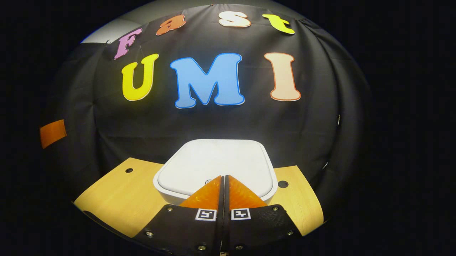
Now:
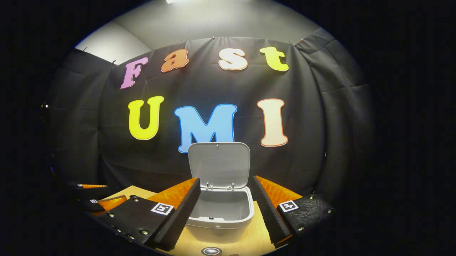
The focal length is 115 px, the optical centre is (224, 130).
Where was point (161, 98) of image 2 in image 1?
[156, 55]
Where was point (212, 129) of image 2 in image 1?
[214, 78]
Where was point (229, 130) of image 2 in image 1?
[233, 79]
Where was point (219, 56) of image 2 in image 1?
[219, 16]
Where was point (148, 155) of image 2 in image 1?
[142, 118]
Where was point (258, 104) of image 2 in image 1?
[266, 55]
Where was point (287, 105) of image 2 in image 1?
[297, 62]
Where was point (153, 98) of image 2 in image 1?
[147, 57]
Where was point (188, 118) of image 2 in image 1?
[185, 69]
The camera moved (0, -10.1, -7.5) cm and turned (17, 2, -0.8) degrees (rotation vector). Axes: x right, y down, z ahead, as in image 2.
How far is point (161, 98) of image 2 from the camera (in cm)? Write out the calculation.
In image 1: (156, 55)
Lens distortion: too large to triangulate
Depth ~ 58.0 cm
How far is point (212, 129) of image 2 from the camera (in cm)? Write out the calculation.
In image 1: (214, 78)
Lens distortion: too large to triangulate
Depth ~ 58.7 cm
